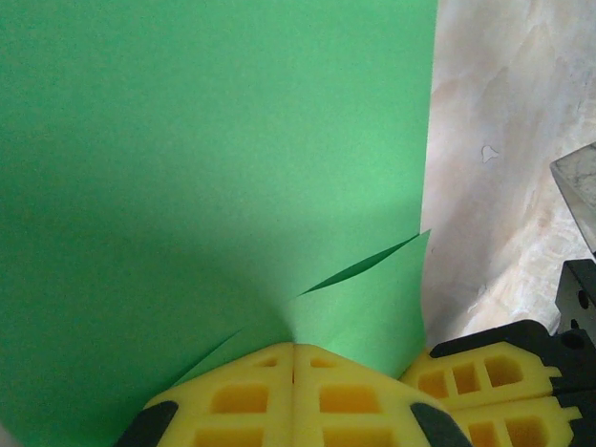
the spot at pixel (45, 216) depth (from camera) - 4.9 centimetres.
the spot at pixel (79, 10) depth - 4.6 centimetres.
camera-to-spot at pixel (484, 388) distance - 12.1 centimetres.
